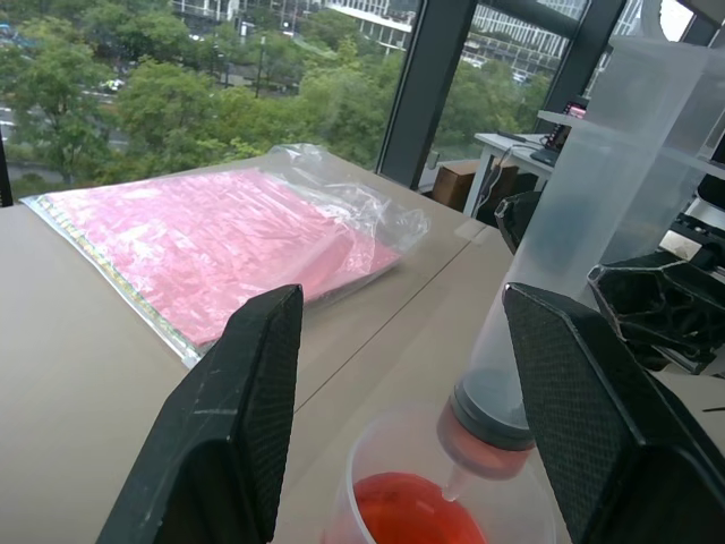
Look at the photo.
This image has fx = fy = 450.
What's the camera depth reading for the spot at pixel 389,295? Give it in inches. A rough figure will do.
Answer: 19 inches
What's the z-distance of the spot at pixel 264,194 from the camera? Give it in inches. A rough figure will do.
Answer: 22 inches
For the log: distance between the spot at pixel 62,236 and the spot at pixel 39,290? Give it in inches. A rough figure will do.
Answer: 3 inches
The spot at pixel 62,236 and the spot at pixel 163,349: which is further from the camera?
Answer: the spot at pixel 62,236
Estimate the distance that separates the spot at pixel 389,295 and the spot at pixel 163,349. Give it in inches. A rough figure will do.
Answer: 9 inches
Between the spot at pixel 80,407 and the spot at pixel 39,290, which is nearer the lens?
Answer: the spot at pixel 80,407
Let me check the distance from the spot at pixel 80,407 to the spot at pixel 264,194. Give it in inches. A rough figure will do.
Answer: 14 inches
